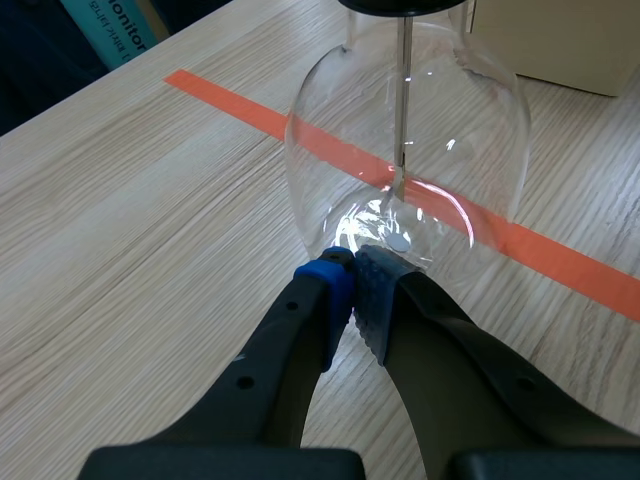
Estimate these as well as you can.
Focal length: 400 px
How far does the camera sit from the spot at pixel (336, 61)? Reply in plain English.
The camera is 4.7 in from the spot at pixel (336, 61).

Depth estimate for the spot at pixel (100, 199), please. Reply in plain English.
Its depth is about 9.8 in.

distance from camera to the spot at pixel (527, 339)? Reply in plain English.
I'd estimate 6.2 in.

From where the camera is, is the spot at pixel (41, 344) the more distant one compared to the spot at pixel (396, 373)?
yes

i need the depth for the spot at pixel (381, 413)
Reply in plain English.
About 5.9 in.

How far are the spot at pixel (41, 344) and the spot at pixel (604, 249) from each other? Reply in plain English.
Straight line: 10.7 in.

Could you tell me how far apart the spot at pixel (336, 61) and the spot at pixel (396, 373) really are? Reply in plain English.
Somewhere around 3.7 in.

